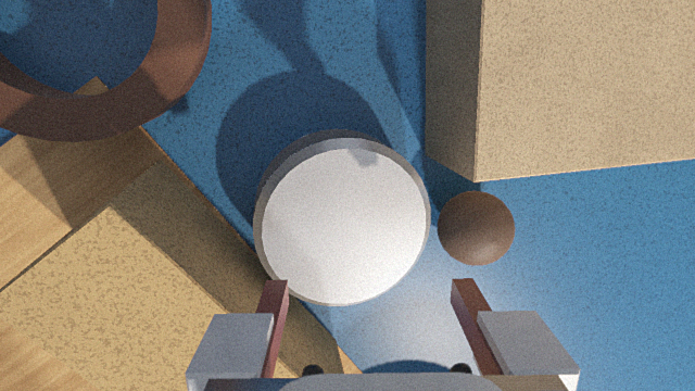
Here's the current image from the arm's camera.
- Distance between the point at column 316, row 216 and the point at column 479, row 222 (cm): 8.0 centimeters
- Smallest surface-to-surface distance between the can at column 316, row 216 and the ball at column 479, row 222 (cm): 1.1 centimeters
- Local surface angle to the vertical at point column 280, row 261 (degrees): 90°
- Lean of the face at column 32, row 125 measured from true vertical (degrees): 90°
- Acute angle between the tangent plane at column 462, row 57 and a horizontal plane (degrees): 90°
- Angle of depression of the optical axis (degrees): 70°
